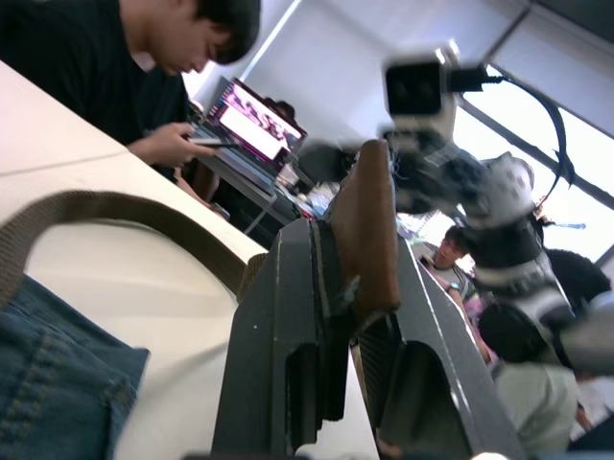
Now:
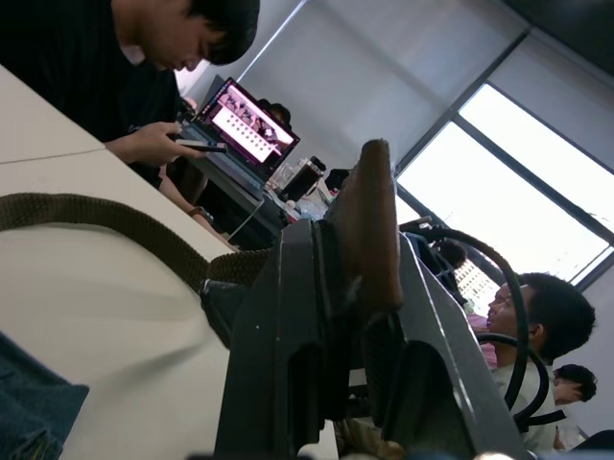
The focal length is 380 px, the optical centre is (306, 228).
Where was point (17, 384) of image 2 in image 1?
[93, 346]
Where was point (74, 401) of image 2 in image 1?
[140, 359]
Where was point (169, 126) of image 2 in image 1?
[182, 127]
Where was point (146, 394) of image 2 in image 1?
[196, 360]
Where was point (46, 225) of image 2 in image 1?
[90, 219]
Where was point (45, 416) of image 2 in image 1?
[119, 371]
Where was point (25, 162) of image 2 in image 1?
[64, 165]
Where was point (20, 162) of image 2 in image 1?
[60, 165]
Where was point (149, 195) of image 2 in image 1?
[173, 192]
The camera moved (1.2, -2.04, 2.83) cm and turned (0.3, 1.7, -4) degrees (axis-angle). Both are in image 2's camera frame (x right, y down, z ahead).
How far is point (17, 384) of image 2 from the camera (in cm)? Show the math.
Match in image 1: (93, 346)
Lens distortion: small
Without the rotation = (93, 346) rotated by (-0.3, -1.7, 4) degrees = (70, 334)
Parallax in x = 70 - 17 = 53 px
Pixels from centre = 70 - 306 = -236 px
Depth = (focal length * move right - pixels from centre * move ahead) / parallax = (380 * 1.2 - (-236) * 2.83) / 53 = (456 - (-667.88)) / 53 = 1123.88 / 53 = 21.2 cm
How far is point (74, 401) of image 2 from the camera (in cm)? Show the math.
Match in image 1: (140, 359)
Lens distortion: small
Without the rotation = (140, 359) rotated by (-0.3, -1.7, 4) degrees = (117, 351)
Parallax in y = 351 - 401 = -50 px
Pixels from centre = 351 - 228 = 123 px
Depth = (focal length * move down - pixels from centre * move ahead) / parallax = (380 * (-2.04) - 123 * 2.83) / (-50) = (-775.2 - 348.09) / (-50) = -1123.29 / (-50) = 22.5 cm
